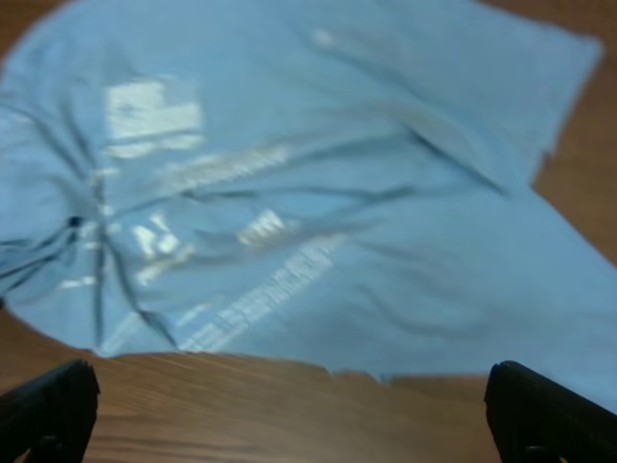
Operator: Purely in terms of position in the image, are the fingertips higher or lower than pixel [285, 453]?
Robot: higher
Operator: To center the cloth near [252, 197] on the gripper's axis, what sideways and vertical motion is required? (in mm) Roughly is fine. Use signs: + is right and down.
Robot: -36, 59
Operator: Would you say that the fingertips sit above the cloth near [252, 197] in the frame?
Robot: no
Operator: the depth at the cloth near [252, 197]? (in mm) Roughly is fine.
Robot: 376
